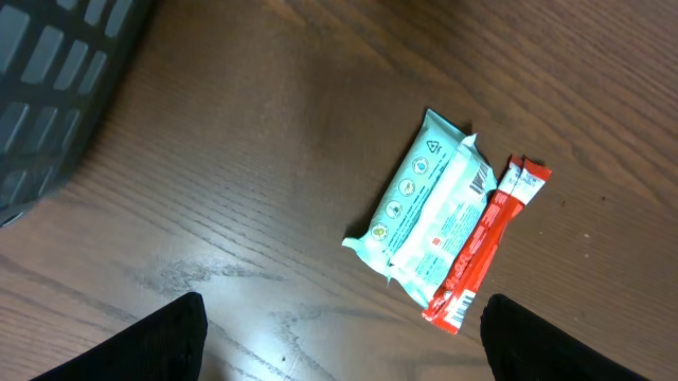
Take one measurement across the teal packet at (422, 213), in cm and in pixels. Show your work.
Actual span ~ 12.7 cm
Endpoints: (384, 274), (474, 135)
Apparent span = sqrt((474 - 384)**2 + (274 - 135)**2) = 166 px
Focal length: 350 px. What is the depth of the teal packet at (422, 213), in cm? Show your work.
Depth = focal length * actual span / apparent span = 350 * 12.7 / 166 = 26.8 cm
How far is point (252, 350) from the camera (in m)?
0.273
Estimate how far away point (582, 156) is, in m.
0.291
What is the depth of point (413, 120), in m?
0.270
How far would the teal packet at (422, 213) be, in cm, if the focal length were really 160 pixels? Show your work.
Depth = focal length * actual span / apparent span = 160 * 12.7 / 166 = 12.2 cm
